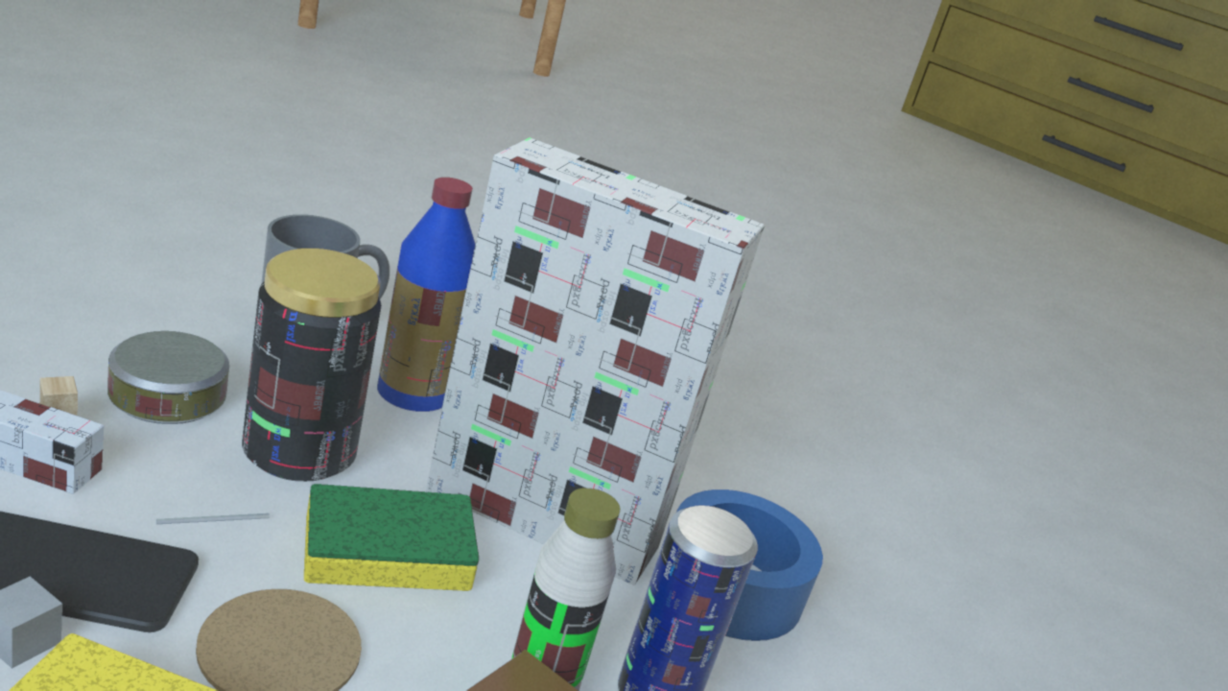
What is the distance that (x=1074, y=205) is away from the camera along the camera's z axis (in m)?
1.999

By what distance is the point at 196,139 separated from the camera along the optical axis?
4.340 feet

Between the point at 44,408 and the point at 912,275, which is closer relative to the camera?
the point at 44,408

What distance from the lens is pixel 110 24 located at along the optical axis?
160.2 centimetres

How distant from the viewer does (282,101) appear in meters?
1.501

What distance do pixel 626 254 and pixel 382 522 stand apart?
0.795ft

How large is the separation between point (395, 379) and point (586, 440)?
219 mm

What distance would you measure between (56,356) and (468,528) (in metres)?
0.367

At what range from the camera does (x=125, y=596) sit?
683 mm

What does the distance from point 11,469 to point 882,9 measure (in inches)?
121.65

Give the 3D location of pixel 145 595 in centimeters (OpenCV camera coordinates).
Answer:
(-27.9, 14.9, 68.7)

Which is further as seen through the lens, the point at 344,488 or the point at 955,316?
the point at 955,316

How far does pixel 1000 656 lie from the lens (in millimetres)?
848

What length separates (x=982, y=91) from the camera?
7.193 ft

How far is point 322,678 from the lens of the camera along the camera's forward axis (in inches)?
26.40

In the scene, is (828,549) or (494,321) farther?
(828,549)

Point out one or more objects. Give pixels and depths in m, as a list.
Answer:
- jar (310, 364): 0.776 m
- cube (28, 622): 0.623 m

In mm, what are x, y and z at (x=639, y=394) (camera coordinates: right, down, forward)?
(17, 33, 758)
